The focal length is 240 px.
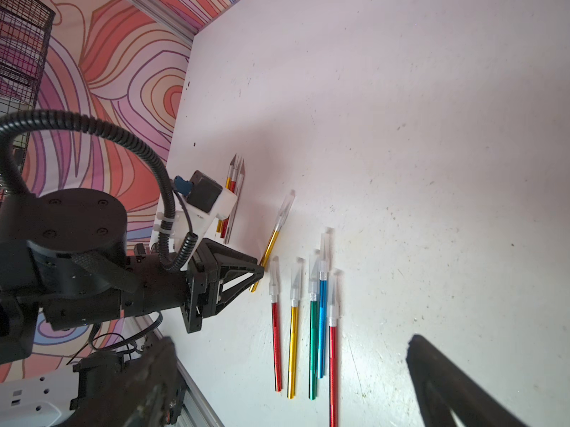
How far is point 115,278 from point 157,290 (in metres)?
0.059

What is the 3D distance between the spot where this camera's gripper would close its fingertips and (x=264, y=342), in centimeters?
25.3

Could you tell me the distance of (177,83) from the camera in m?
0.725

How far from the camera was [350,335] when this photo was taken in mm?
242

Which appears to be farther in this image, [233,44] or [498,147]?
[233,44]

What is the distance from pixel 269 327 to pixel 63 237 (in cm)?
23.5

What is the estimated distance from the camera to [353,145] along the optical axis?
274 millimetres

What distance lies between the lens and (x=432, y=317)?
0.195 meters

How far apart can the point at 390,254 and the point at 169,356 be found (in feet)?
0.657

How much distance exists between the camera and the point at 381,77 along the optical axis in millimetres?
262

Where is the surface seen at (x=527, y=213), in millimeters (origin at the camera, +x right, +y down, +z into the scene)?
(174, 0, 165)

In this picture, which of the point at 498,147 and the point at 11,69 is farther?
the point at 11,69

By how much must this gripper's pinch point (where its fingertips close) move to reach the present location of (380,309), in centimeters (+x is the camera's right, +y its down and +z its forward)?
(8.7, 3.5, 13.0)

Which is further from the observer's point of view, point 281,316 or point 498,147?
point 281,316

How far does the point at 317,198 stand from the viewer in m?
0.297

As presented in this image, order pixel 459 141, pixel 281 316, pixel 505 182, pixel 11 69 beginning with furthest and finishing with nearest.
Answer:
pixel 11 69 → pixel 281 316 → pixel 459 141 → pixel 505 182

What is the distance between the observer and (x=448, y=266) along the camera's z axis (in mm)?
192

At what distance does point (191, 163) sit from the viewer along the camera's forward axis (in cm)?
56.5

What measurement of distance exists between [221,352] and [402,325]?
28.8cm

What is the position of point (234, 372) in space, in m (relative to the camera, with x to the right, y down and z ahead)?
(-0.073, 0.216, 0.352)

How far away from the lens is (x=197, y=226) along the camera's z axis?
0.859 ft

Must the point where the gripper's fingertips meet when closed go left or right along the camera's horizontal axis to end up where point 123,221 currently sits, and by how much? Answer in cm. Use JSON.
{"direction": "left", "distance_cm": 13.5}

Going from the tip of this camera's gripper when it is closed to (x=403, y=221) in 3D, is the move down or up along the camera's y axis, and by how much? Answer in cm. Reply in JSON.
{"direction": "up", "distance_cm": 4.3}

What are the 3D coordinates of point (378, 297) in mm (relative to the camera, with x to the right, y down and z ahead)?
(90, 76, 228)

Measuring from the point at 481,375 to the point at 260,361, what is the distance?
24.2cm

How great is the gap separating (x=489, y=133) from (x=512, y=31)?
80 mm

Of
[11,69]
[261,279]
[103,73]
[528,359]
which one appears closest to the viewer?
[528,359]
